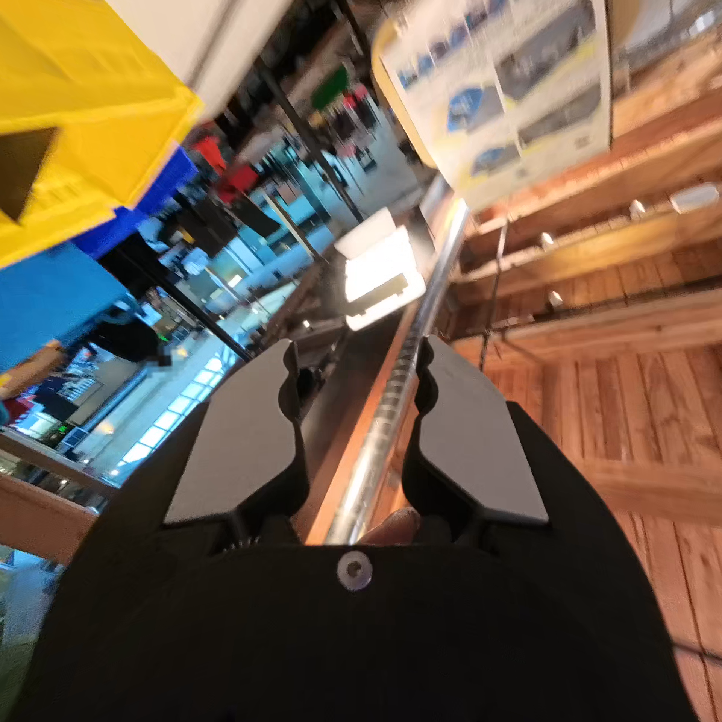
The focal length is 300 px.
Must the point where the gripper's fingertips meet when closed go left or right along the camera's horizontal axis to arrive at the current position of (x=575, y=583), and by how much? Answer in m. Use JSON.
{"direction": "right", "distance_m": 0.038}

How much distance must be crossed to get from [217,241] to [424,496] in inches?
88.33

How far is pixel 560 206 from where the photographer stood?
3947 mm

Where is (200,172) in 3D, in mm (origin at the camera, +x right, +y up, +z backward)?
(-2499, 2946, -4732)

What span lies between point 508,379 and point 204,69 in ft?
9.830

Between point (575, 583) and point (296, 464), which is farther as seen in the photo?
point (296, 464)

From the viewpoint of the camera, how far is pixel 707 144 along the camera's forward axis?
3100 millimetres

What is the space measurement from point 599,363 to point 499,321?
1.192 metres

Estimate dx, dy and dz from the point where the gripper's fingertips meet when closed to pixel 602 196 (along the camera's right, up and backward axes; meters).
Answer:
(2.968, 2.012, -3.576)

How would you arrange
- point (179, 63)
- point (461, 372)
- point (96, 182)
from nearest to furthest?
point (461, 372) → point (96, 182) → point (179, 63)

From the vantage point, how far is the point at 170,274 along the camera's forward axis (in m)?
4.976

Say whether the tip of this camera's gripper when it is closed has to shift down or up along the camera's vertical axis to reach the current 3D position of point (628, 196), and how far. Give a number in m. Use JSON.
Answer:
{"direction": "up", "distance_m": 1.962}

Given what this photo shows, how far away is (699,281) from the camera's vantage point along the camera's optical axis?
248.5 centimetres

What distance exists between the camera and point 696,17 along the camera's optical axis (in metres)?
4.096

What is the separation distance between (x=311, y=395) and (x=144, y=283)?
253.6cm

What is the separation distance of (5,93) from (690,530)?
261.6cm

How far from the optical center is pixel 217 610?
0.149ft

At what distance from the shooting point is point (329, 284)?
85.2 centimetres

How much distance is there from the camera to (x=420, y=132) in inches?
22.72

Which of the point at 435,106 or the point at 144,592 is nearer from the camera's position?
the point at 144,592

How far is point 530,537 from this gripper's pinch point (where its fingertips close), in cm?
10.2

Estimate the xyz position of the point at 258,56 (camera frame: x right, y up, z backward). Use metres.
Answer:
(-0.225, 0.669, -0.666)

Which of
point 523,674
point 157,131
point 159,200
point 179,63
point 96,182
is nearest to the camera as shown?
point 523,674

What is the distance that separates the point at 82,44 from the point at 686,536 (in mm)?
2614

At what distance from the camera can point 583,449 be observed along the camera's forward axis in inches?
83.58

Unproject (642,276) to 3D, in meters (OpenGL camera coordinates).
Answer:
(2.629, 0.786, -2.833)

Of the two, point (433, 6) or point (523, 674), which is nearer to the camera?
point (523, 674)
